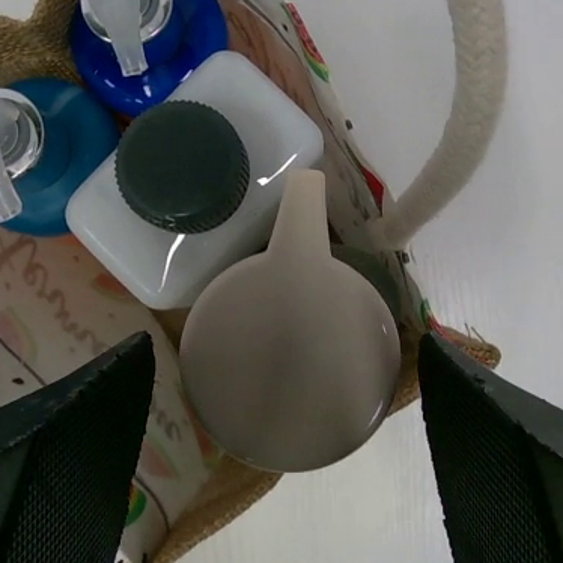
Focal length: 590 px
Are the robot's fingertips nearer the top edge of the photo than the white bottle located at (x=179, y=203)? No.
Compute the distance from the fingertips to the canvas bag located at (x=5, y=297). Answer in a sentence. The gap is 13.8 centimetres.
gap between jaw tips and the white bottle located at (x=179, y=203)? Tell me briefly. 4.5 centimetres in a straight line.
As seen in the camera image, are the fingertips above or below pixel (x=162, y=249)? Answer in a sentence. In the camera image, the fingertips are below pixel (x=162, y=249).
